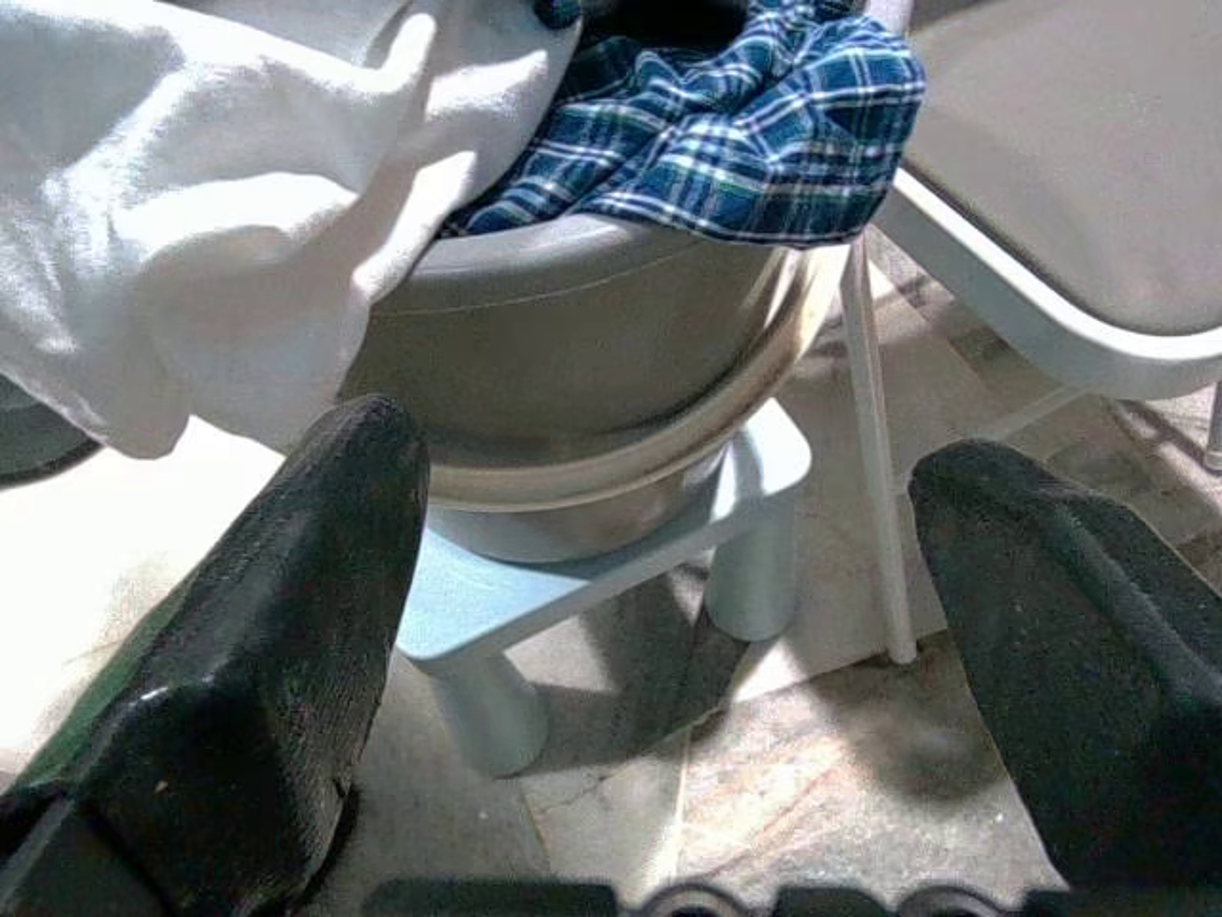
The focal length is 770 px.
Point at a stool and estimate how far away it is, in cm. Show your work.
Position in the image: (472, 606)
Endpoints: (427, 673), (806, 475)
Apparent size = sqrt((806 - 427)**2 + (673 - 475)**2) = 428 px
Real size ~ 27.0 cm
Distance = focal length * real size / apparent size = 770 * 27.0 / 428 = 48.6 cm
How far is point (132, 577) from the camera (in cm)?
82.5
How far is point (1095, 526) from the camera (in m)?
0.073
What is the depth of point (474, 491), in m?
0.286
